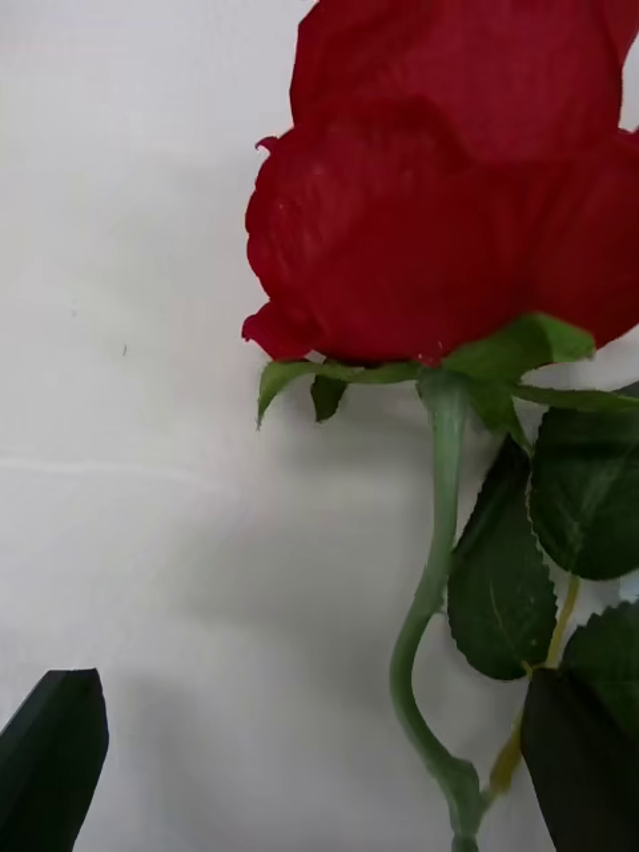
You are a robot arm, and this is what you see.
the leaf @ (502, 605) how wide
Answer in cm.
2.1 cm

The leaf @ (502, 605) — real length?
a) 4.5 cm
b) 3.2 cm
a

Which has the larger depth value, the leaf @ (502, 605) or the rose @ (413, 179)?
a) the leaf
b) the rose
a

